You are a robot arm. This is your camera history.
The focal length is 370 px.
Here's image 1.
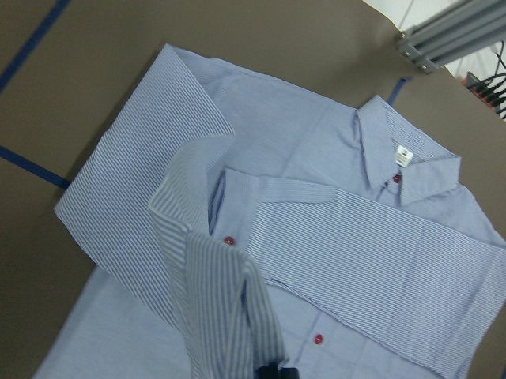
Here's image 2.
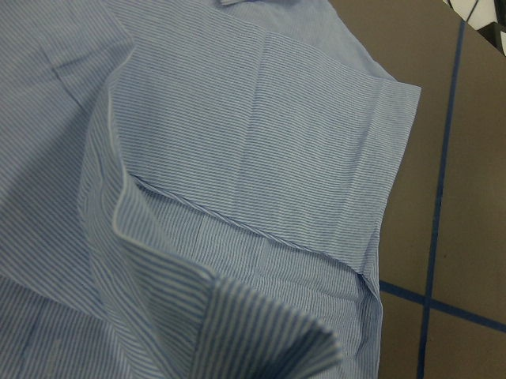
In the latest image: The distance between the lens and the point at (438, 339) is 378 mm.
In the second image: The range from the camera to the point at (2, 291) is 218 mm.
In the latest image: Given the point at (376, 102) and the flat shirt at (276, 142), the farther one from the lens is the point at (376, 102).
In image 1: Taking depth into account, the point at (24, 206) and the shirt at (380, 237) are 420 mm apart.
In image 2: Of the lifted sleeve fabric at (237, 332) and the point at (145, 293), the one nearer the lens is the lifted sleeve fabric at (237, 332).
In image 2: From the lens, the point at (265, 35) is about 376 mm away.
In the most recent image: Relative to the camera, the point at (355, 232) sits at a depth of 352 mm.
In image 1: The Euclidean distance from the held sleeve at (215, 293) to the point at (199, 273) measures 17 mm.
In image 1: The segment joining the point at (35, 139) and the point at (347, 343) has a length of 432 mm.
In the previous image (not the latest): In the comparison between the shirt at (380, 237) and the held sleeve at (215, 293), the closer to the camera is the held sleeve.
